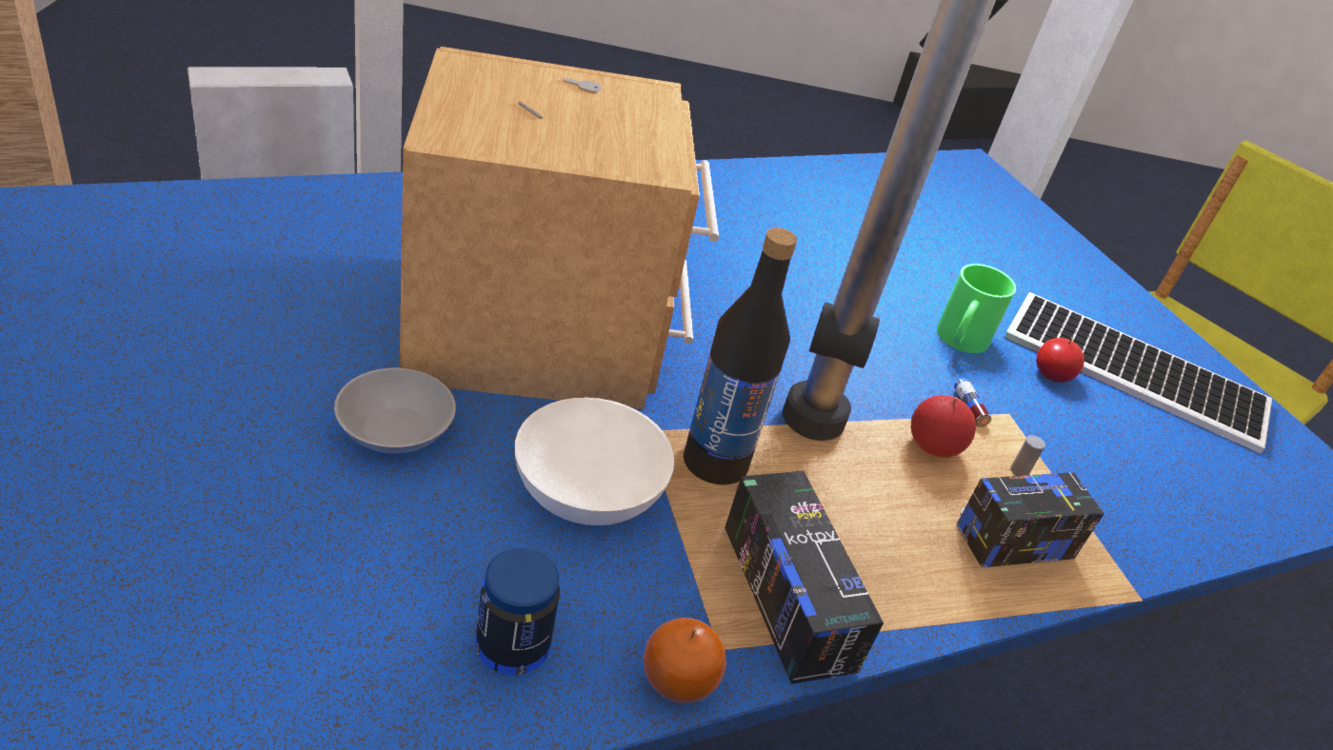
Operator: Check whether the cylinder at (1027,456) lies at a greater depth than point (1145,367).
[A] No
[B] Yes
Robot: [A] No
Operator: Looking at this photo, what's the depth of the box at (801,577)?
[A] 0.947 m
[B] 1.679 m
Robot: [A] 0.947 m
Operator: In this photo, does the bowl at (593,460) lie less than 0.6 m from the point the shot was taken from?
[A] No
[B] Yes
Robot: [A] No
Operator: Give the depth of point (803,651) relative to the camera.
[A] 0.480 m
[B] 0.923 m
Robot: [B] 0.923 m
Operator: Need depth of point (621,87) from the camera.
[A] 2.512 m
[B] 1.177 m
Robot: [B] 1.177 m
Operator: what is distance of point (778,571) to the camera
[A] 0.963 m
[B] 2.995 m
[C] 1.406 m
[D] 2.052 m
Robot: [A] 0.963 m
